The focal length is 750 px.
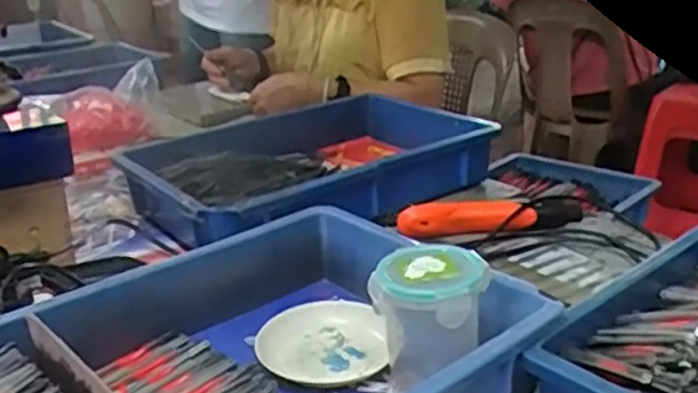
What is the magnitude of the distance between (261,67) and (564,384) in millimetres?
1086

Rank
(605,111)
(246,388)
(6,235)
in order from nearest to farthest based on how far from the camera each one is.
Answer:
(246,388) < (6,235) < (605,111)

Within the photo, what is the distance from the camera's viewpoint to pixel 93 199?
1.000 metres

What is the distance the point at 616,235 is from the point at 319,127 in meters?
0.492

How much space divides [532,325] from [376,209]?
0.391 meters

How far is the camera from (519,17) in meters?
2.125

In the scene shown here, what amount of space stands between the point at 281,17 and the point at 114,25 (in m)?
1.352

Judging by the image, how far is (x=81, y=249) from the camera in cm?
81.3

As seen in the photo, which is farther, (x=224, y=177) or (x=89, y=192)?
(x=89, y=192)

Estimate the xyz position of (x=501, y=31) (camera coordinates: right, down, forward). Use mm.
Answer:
(319, -345, 1558)

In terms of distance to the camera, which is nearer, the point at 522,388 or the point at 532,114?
the point at 522,388

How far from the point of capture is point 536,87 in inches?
86.46

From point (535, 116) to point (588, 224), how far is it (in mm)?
1453

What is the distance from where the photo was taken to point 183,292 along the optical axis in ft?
2.129

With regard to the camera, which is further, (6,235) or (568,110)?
(568,110)

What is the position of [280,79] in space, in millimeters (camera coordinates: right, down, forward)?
(-113, -192, 1230)

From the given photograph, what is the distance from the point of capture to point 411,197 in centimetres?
90.8

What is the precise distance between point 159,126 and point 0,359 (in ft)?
2.439

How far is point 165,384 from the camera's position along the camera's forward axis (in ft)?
1.823

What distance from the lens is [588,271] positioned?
0.759 m

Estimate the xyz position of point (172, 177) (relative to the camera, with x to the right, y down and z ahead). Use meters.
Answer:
(-0.209, -0.023, 0.887)

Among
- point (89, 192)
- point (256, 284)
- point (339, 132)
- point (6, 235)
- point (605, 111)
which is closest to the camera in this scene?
point (256, 284)

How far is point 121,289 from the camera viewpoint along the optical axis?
1.977ft
